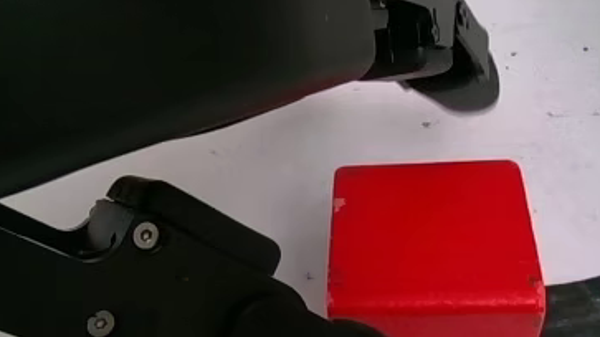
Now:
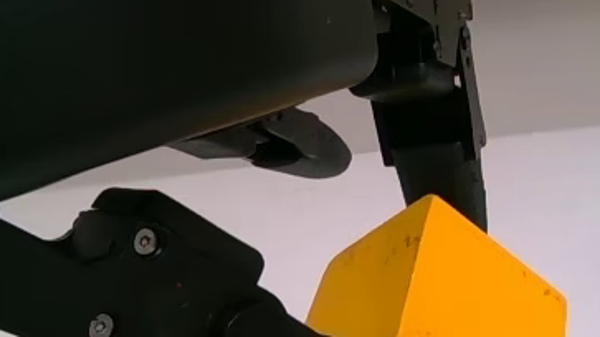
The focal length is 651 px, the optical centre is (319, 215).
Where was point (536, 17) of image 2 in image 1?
out of view
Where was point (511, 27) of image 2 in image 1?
out of view
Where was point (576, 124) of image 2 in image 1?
out of view
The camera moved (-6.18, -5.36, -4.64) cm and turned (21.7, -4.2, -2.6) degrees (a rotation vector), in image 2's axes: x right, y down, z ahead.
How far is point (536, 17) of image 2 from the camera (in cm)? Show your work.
Match in image 1: out of view, so can't triangulate
Depth: about 46.4 cm
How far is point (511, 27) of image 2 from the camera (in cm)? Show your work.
Match in image 1: out of view, so can't triangulate
Depth: about 47.0 cm
